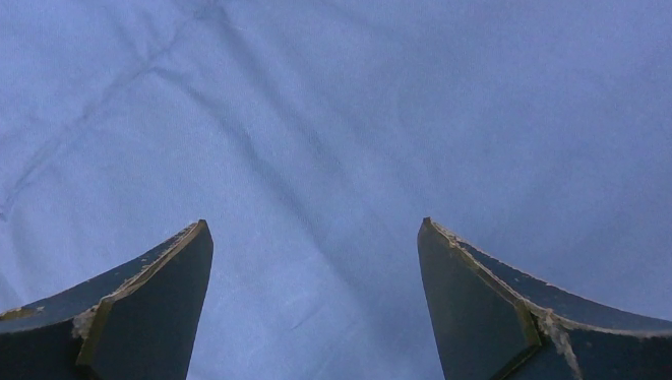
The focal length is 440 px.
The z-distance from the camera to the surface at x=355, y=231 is 243mm.
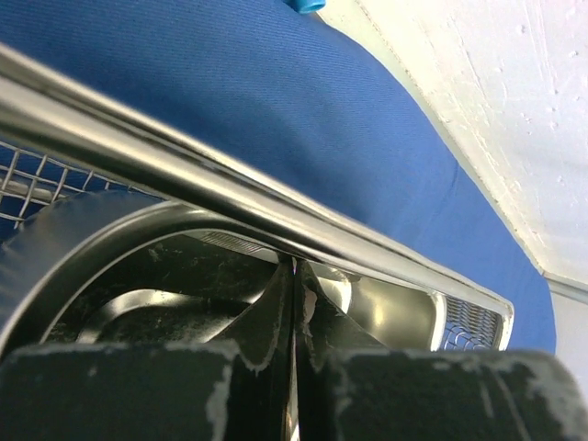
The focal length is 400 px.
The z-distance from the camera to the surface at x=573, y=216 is 351mm.
